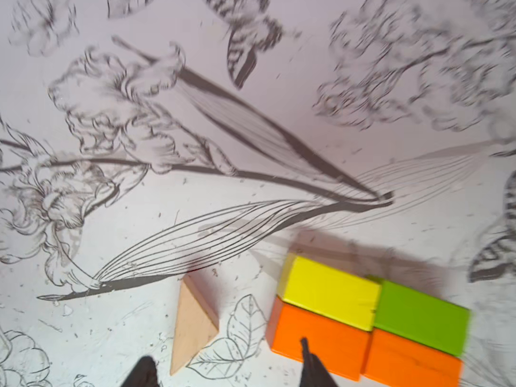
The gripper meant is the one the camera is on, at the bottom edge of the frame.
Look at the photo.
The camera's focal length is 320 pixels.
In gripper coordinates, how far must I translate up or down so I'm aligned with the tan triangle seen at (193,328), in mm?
90 millimetres down.
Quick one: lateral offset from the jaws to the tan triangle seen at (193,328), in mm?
26 millimetres left.
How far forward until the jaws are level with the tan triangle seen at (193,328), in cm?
9.7 centimetres.
